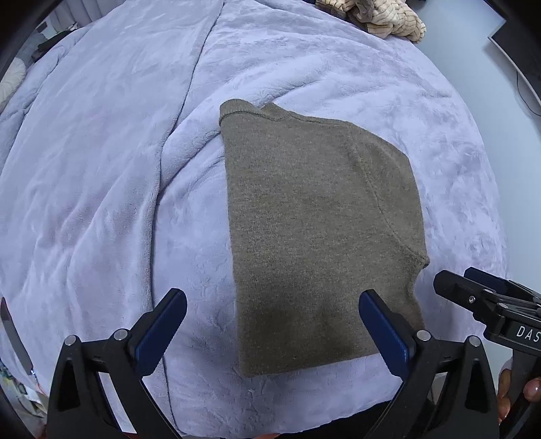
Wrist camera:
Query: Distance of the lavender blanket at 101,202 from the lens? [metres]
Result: 0.193 m
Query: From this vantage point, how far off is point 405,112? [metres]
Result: 0.267 m
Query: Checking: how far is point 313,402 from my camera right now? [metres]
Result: 0.168 m
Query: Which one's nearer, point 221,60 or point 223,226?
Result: point 223,226
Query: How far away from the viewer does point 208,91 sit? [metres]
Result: 0.240 m
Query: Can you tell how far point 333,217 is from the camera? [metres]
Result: 0.195 m
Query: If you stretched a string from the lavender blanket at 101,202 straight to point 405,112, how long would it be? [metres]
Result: 0.484 m
